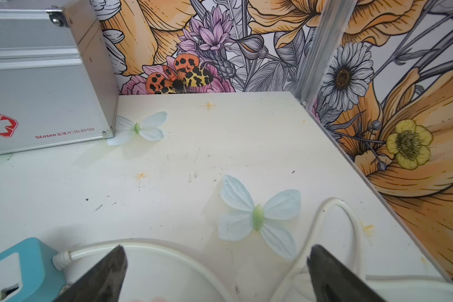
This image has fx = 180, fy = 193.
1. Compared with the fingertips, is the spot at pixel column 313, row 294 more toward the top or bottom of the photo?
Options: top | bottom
bottom
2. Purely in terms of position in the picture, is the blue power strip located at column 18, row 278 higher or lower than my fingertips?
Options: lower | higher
lower
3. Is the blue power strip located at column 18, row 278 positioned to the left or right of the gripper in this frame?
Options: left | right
left
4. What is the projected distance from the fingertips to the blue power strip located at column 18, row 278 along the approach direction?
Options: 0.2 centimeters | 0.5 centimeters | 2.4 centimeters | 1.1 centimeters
2.4 centimeters
